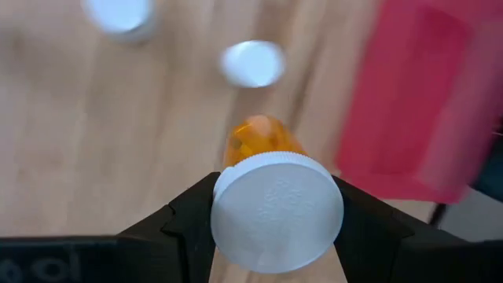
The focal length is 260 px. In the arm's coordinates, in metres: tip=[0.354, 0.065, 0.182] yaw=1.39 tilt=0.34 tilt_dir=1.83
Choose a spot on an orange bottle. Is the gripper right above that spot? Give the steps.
Orange bottle: pixel (263, 141)
Where the gripper would land: (277, 188)
Offset right in the image ≈ -0.005 m
Offset up in the image ≈ 0.020 m
Image right, in the arm's axes = (cos(yaw), sin(yaw)) = (cos(1.39), sin(1.39)) = (0.180, 0.984)
Image up, in the arm's axes = (-sin(yaw), cos(yaw)) = (-0.984, 0.180)
Move = offset right · image right + offset up · image up = -0.005 · (0.180, 0.984) + 0.020 · (-0.984, 0.180) = (-0.021, -0.001) m
Goal = tip + move = (0.354, 0.065) + (-0.021, -0.001) = (0.333, 0.064) m
Length of the move = √((-0.021)² + (-0.001)²) = 0.021 m
Lined up (within 0.02 m)? 0.021 ≥ 0.02, so no
